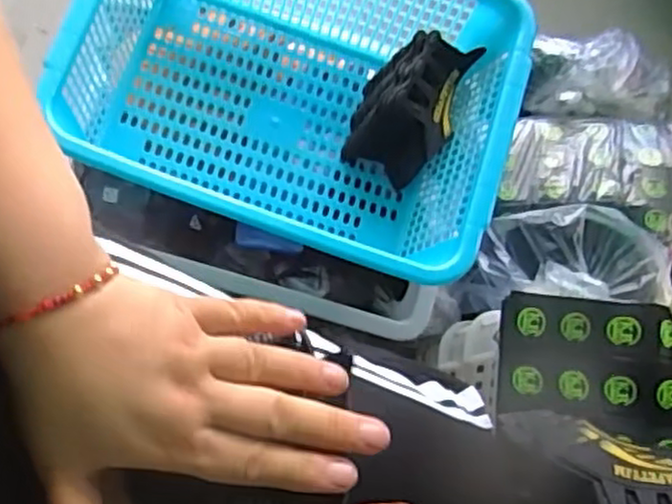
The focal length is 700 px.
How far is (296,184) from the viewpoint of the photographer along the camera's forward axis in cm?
69.8

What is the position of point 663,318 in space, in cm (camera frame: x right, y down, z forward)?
(24.4, 5.5, 59.0)

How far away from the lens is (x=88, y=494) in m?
0.270

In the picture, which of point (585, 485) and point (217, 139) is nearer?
point (585, 485)

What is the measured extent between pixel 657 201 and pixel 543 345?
29.1 cm

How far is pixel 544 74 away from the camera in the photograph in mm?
859

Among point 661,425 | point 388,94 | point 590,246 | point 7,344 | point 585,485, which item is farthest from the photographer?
point 590,246

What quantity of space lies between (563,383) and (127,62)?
0.486m

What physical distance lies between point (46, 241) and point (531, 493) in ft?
1.301

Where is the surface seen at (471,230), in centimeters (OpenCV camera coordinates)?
(10.5, -1.5, 60.9)

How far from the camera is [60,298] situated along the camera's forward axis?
0.257 meters

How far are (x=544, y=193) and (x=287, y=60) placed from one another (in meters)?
0.309

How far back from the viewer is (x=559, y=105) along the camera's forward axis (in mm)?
862

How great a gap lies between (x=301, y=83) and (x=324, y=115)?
0.040 metres

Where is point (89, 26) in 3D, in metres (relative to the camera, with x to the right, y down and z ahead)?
(-0.210, -0.189, 0.579)

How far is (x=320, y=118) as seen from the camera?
72.6 cm

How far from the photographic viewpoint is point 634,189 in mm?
798

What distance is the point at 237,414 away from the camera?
0.283m

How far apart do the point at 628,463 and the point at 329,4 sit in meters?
0.484

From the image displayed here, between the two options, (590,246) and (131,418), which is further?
(590,246)

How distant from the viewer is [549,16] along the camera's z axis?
42.00 inches

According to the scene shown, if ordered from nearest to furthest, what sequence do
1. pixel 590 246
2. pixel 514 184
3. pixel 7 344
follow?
pixel 7 344 → pixel 590 246 → pixel 514 184

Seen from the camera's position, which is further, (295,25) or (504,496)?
(295,25)
